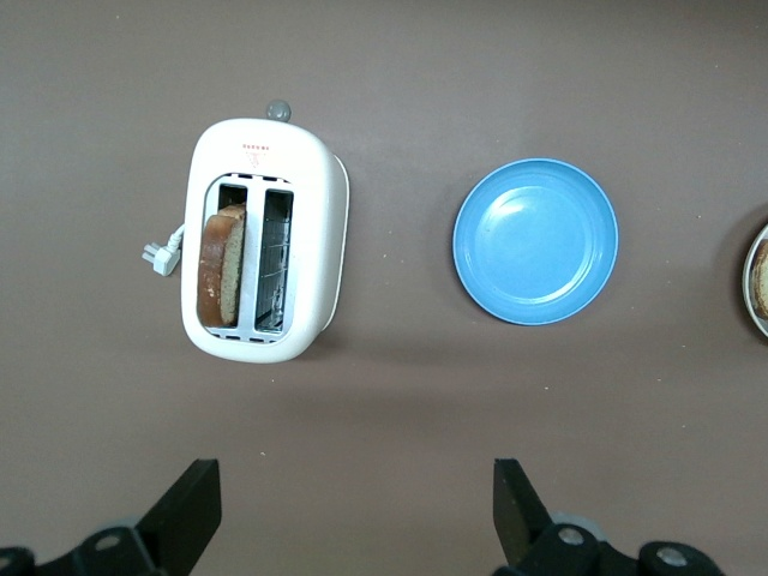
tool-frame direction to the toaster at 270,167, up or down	up
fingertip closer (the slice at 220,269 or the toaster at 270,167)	slice
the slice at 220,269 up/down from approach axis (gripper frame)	up by 6.3 cm
